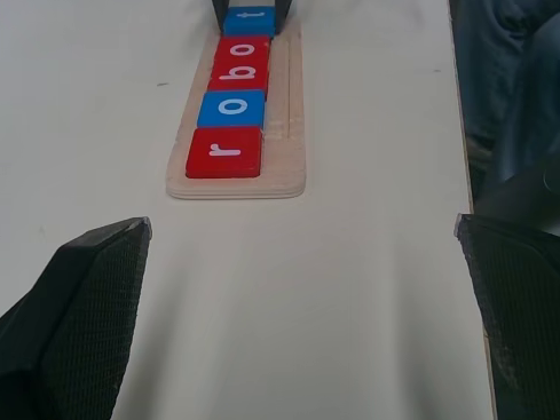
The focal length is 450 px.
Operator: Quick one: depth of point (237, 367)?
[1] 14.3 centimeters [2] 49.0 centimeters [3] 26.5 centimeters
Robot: [1]
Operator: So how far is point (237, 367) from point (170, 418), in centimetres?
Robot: 2.4 centimeters
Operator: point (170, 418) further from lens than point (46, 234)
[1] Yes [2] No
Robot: [2]
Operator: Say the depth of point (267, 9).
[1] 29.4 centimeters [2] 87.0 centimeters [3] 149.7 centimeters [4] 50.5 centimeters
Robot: [1]
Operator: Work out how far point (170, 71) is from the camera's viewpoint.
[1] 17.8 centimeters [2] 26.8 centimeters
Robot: [2]
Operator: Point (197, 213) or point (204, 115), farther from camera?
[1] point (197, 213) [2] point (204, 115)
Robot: [2]
